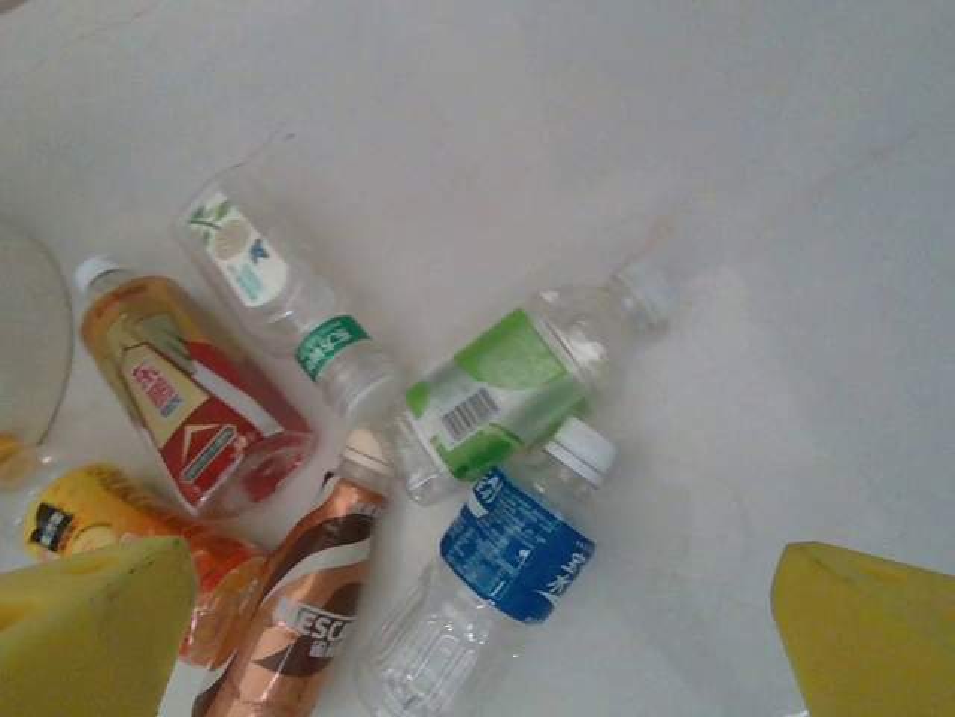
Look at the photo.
Q1. distance camera the green-label bottle at (493, 389)
Reply in plain English.
A1. Measured from the camera, the green-label bottle at (493, 389) is 27.3 centimeters away.

Q2. Where does the red-label tea bottle at (187, 396) sit, left or right, with respect to the gripper? Reply in plain English.
A2. To grasp the red-label tea bottle at (187, 396), the jaws have to slide left.

Q3. In this wrist-cam shot, is the blue-label bottle at (508, 553) right of the fingers? True or false?
A3. true

Q4. On which side, left or right, of the fingers is the orange bottle at (105, 523)? Reply in plain English.
A4. Relative to the gripper, the orange bottle at (105, 523) is on the left.

Q5. How far ahead, along the approach direction, is the blue-label bottle at (508, 553) from the gripper fingers? Reply in plain English.
A5. The forward offset of the blue-label bottle at (508, 553) from the gripper's fingertips along the gripper's axis is 11.8 centimeters.

Q6. The orange bottle at (105, 523): how far in front of the fingers, along the direction the hand points? Reply in plain English.
A6. Ignoring sideways offset, the orange bottle at (105, 523) is ahead of the fingertips along the tool axis by 16.8 centimeters.

